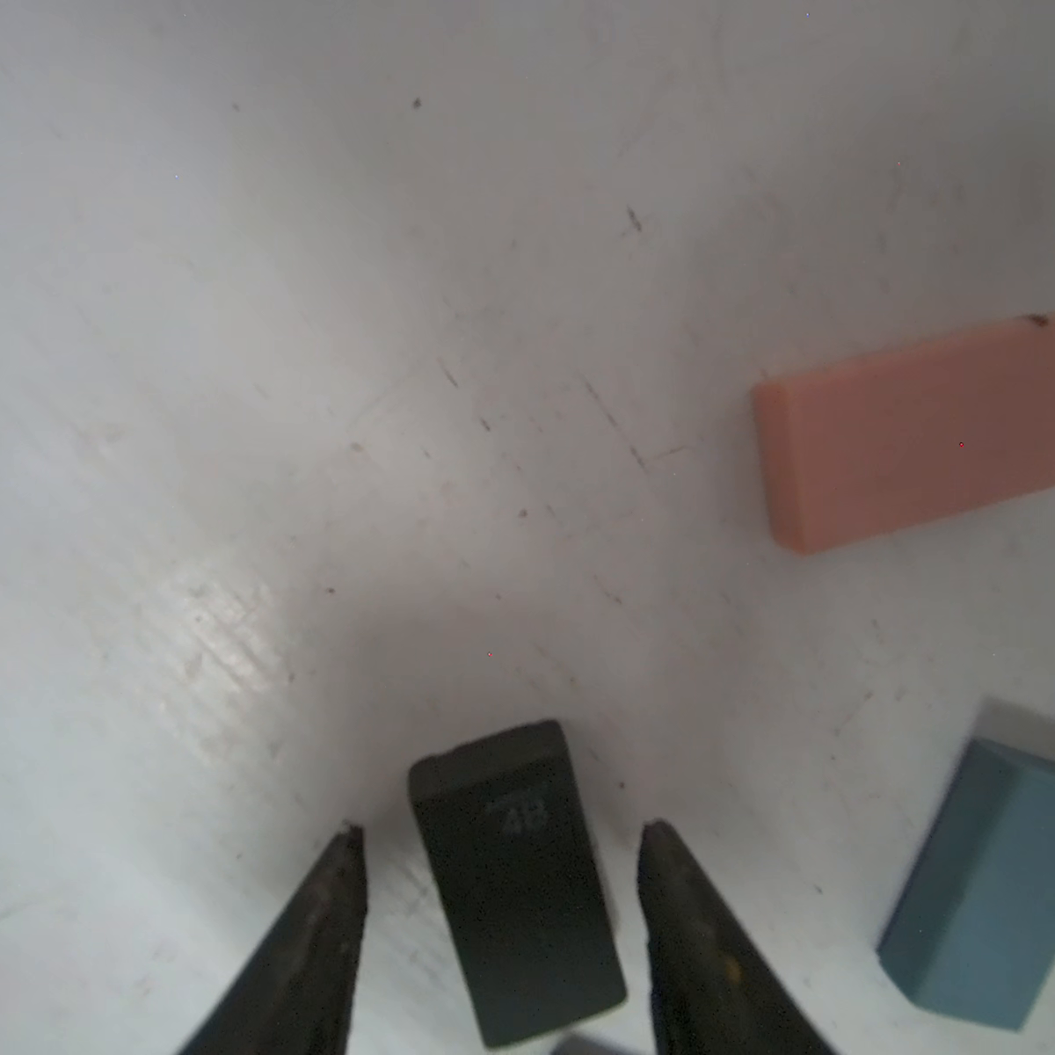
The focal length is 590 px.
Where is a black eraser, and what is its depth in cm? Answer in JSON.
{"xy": [513, 877], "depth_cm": 9.0}
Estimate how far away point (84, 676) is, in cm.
8.7
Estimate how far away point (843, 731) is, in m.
0.104
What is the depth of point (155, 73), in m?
0.075
